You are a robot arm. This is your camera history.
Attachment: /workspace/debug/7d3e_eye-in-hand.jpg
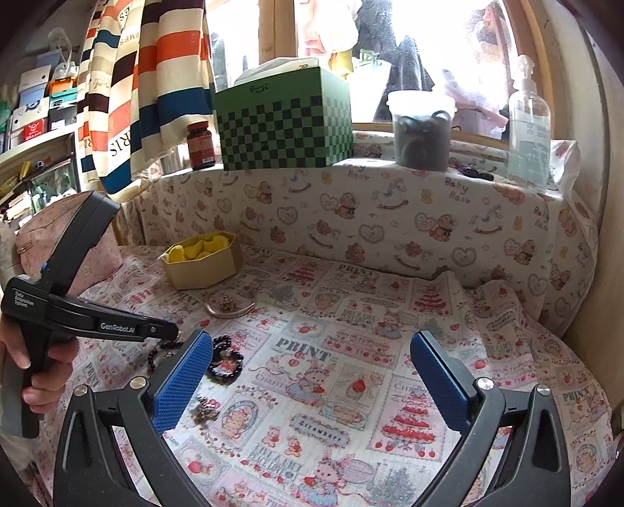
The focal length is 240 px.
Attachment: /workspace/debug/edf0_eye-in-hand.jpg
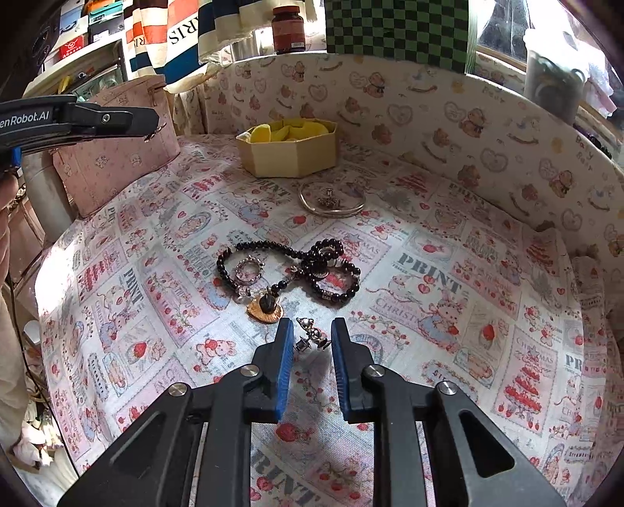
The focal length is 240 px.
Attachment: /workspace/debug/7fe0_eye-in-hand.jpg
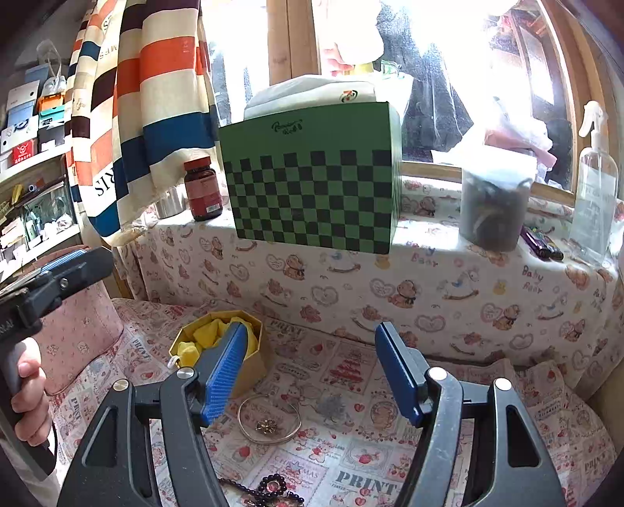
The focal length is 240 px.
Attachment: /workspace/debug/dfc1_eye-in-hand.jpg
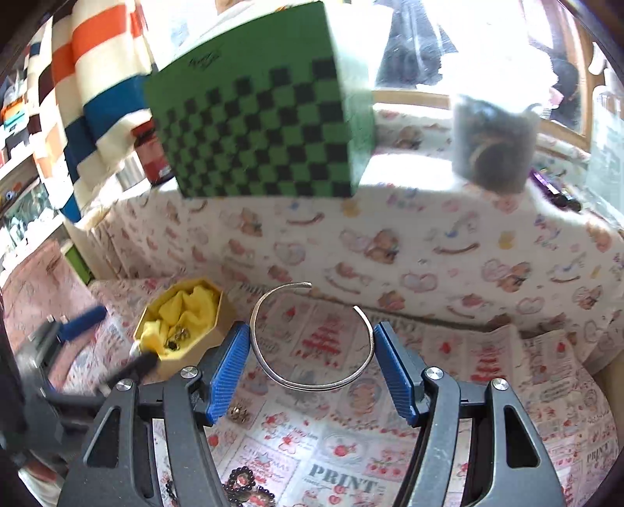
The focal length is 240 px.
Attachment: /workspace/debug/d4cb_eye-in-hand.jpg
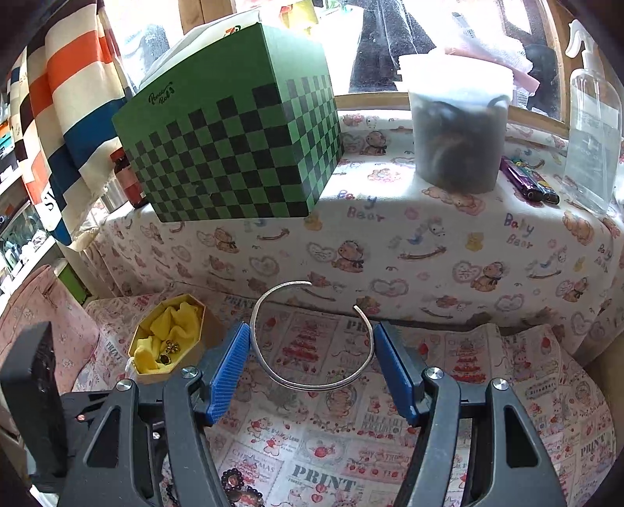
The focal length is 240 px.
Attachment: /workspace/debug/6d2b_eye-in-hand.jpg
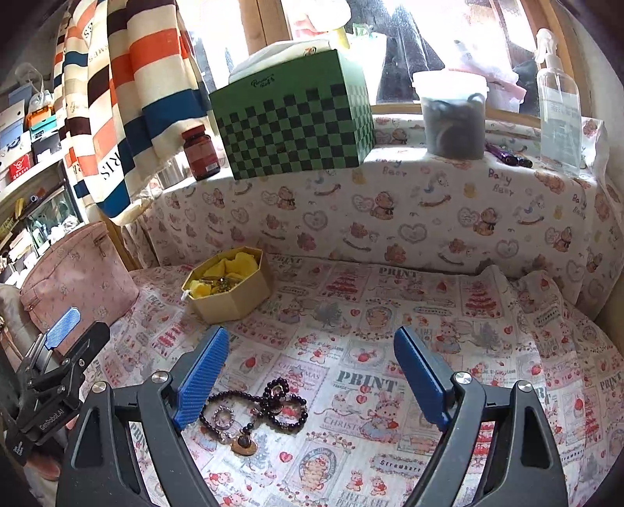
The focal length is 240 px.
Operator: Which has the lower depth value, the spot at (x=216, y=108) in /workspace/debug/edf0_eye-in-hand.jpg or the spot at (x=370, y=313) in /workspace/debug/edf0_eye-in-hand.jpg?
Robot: the spot at (x=370, y=313) in /workspace/debug/edf0_eye-in-hand.jpg
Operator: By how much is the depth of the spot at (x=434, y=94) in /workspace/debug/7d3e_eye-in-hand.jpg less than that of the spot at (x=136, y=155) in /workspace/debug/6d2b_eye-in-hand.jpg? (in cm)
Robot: 9.4cm
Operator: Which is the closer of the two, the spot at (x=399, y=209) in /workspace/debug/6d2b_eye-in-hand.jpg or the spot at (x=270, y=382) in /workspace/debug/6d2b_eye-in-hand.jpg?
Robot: the spot at (x=270, y=382) in /workspace/debug/6d2b_eye-in-hand.jpg
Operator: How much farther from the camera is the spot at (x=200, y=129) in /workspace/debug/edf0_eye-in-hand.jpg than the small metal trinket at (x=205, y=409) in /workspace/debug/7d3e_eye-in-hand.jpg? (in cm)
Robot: 38.7cm
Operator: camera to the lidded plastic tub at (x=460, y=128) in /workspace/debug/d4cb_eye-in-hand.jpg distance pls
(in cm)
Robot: 12.3cm
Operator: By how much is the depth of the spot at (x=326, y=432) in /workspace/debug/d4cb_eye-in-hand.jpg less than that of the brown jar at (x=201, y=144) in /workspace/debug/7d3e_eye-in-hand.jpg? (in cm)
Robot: 23.1cm
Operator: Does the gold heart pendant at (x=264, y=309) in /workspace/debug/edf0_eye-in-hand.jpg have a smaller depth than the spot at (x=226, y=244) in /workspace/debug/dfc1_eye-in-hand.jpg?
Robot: yes
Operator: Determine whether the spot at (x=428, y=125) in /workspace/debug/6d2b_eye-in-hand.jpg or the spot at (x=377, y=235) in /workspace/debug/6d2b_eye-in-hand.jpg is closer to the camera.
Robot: the spot at (x=428, y=125) in /workspace/debug/6d2b_eye-in-hand.jpg
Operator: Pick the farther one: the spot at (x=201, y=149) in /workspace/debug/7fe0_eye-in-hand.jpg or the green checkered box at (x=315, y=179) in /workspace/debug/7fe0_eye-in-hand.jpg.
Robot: the spot at (x=201, y=149) in /workspace/debug/7fe0_eye-in-hand.jpg
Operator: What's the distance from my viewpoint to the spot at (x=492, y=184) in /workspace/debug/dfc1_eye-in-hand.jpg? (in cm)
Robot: 14.2cm
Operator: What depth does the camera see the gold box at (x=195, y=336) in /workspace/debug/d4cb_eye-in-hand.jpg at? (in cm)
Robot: 23.3cm
